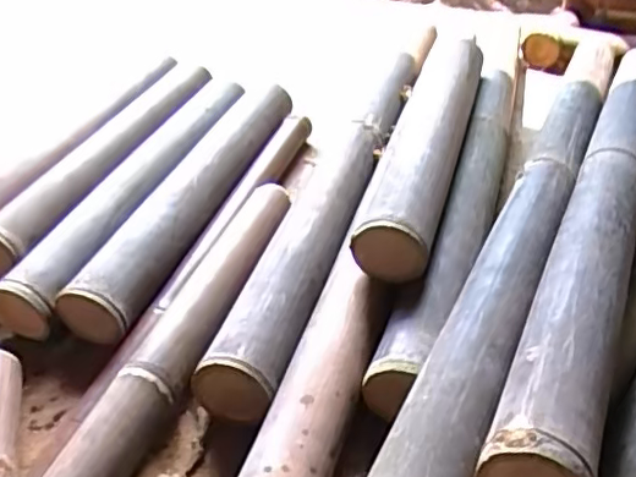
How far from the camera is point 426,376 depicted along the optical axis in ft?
1.77

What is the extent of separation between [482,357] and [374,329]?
14.4 cm

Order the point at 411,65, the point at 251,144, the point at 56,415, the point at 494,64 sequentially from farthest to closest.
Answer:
the point at 494,64, the point at 411,65, the point at 251,144, the point at 56,415

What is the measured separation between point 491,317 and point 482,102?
1.672 ft

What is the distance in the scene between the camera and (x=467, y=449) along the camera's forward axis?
0.48 metres

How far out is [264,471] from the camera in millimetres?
552

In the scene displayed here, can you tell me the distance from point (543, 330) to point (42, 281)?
527 millimetres

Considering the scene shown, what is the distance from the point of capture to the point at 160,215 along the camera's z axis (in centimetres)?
84.3

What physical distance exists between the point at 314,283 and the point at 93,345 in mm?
250

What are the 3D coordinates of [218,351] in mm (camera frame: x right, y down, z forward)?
(-91, 103, 648)

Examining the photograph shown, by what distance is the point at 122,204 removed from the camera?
0.94m

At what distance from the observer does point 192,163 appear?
969mm

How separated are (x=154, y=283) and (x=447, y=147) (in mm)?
369

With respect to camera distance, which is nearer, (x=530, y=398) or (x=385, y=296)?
(x=530, y=398)

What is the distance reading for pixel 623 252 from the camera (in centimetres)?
62.3

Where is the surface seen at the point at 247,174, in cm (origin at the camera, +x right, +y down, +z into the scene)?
(-9.9, -9.1, 100.1)

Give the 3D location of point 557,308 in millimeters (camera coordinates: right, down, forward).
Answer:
(188, 55, 549)

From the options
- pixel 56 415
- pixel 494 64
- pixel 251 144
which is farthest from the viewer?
pixel 494 64

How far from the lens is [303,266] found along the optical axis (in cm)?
73.9

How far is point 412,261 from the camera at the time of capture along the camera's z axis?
2.319 ft

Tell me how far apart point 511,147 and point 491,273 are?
1.392ft

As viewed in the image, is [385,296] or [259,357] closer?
[259,357]

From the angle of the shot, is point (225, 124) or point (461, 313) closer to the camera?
point (461, 313)
